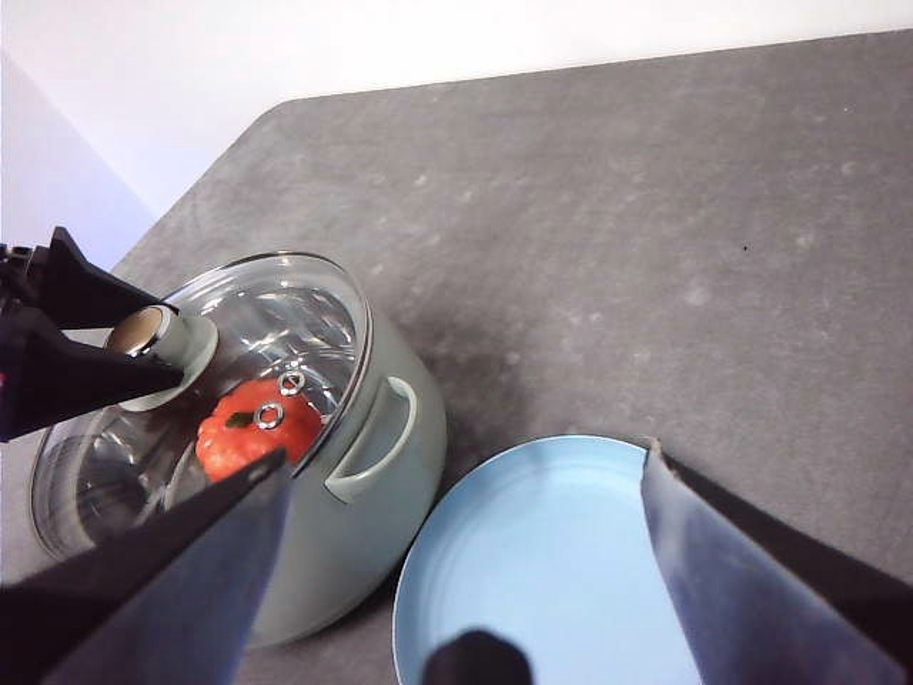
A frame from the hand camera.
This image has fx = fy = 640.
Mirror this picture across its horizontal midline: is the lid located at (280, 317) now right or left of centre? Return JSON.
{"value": "left"}
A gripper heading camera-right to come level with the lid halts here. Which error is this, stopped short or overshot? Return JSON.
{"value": "overshot"}
